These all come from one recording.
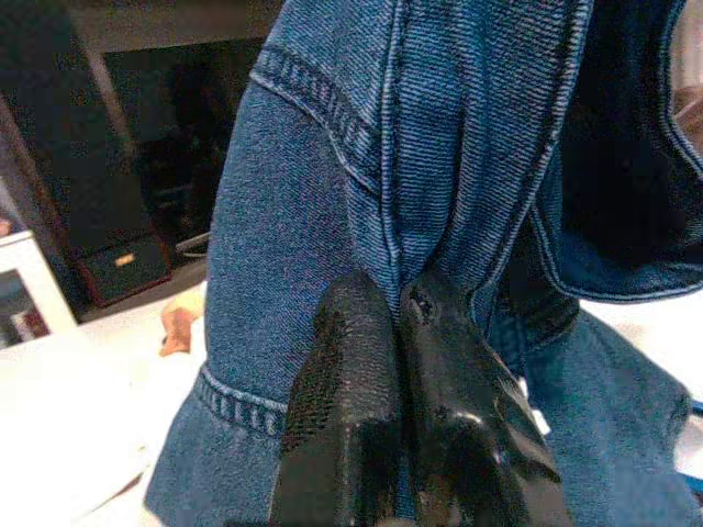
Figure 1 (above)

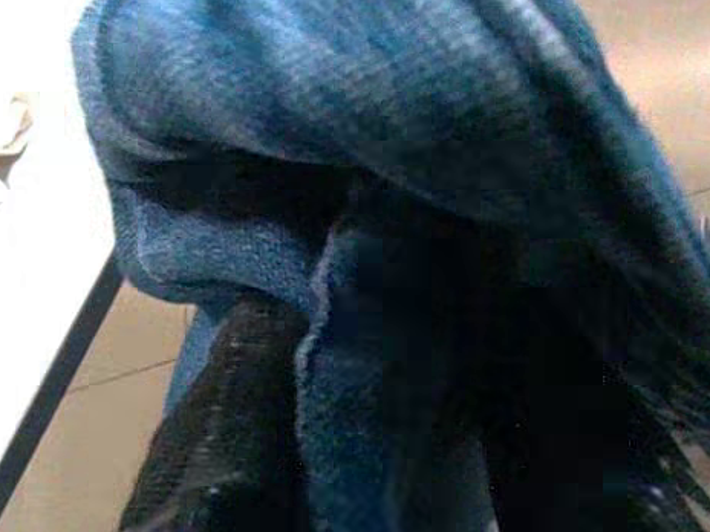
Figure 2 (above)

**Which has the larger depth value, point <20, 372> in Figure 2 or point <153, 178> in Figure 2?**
point <20, 372> in Figure 2

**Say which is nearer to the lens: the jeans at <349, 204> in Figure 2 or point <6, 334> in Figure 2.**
the jeans at <349, 204> in Figure 2

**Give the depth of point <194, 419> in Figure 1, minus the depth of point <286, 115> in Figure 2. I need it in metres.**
0.076 metres

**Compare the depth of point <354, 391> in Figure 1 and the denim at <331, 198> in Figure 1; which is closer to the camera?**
point <354, 391> in Figure 1

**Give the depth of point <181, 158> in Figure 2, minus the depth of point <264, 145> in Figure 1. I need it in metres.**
-0.038 metres

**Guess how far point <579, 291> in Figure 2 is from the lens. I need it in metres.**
0.069 metres

